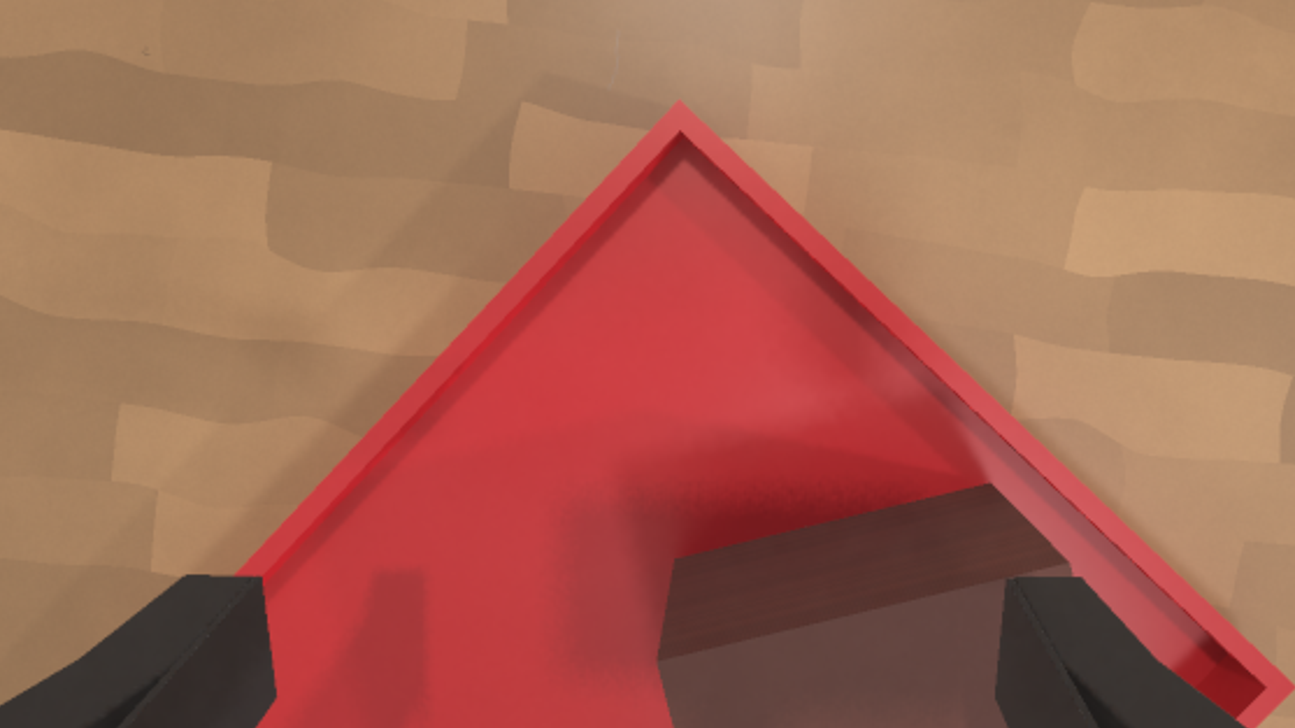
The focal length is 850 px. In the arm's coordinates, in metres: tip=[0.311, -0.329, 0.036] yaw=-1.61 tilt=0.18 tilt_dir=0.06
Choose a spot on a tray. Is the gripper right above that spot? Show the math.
Tray: at (612, 473)
Going straight down, the gripper lands at: (671, 492)
Offset right in the picture ≈ -0.012 m
Offset up in the picture ≈ 0.005 m
Picture right, in the arm's axes = (cos(yaw), sin(yaw)) = (cos(-1.61), sin(-1.61)) = (-0.039, -0.999)
Picture up, in the arm's axes = (-sin(yaw), cos(yaw)) = (0.999, -0.039)
Move = offset right × picture right + offset up × picture up = -0.012 × (-0.039, -0.999) + 0.005 × (0.999, -0.039) = (0.005, 0.012) m
Goal = tip + move = (0.311, -0.329) + (0.005, 0.012) = (0.316, -0.317) m
Length of the move = √(0.005² + 0.012²) = 0.013 m
Lined up (within 0.02 m)? 0.013 < 0.02, so yes
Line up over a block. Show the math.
Block: at (854, 666)
Going straight down, the gripper lands at: (671, 492)
Offset right in the picture ≈ 0.031 m
Offset up in the picture ≈ -0.014 m
Picture right, in the arm's axes = (cos(yaw), sin(yaw)) = (cos(-1.61), sin(-1.61)) = (-0.039, -0.999)
Picture up, in the arm's axes = (-sin(yaw), cos(yaw)) = (0.999, -0.039)
Move = offset right × picture right + offset up × picture up = 0.031 × (-0.039, -0.999) + (-0.014) × (0.999, -0.039) = (-0.015, -0.030) m
Goal = tip + move = (0.311, -0.329) + (-0.015, -0.030) = (0.296, -0.359) m
Length of the move = √((-0.015)² + (-0.030)²) = 0.034 m
Lined up before the move (within 0.02 m)? 0.034 ≥ 0.02, so no
